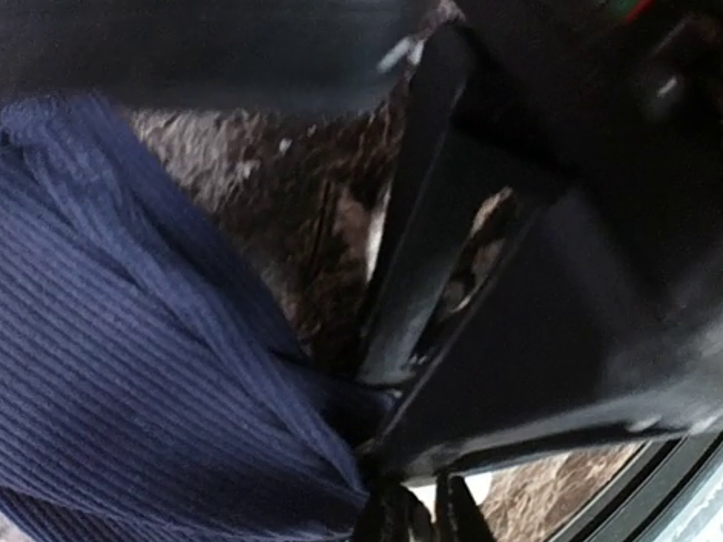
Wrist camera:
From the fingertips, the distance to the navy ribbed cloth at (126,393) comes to 5.9cm.
